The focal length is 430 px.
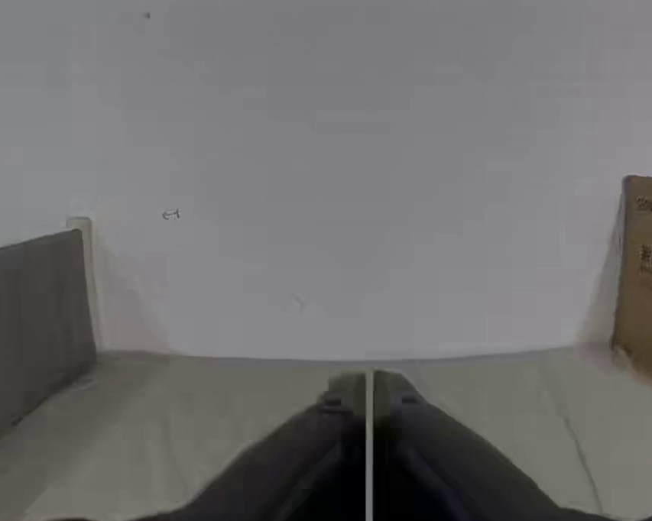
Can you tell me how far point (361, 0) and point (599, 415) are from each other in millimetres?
1136

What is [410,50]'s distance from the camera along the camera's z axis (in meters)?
0.995

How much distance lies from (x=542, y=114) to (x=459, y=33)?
0.310 metres

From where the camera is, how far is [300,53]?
1.012 metres

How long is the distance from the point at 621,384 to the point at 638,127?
0.727 meters

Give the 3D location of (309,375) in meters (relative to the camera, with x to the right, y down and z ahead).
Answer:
(-0.045, 0.289, 1.075)

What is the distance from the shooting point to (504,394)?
0.921 m

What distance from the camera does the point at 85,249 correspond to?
3.664ft

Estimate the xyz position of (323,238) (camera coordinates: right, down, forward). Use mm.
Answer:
(-6, -55, 1109)

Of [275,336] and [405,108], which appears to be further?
[275,336]

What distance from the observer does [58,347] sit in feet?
3.141

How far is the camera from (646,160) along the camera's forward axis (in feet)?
3.332

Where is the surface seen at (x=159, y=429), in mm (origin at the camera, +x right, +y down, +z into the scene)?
(-338, 349, 813)

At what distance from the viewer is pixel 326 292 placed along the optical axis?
1.139 m

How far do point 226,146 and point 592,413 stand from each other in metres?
1.068

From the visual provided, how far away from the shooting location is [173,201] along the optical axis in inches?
43.72

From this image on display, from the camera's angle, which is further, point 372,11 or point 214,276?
point 214,276

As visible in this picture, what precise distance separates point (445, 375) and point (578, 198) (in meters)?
0.603

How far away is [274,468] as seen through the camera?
77mm

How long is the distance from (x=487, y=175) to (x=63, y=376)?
3.940ft
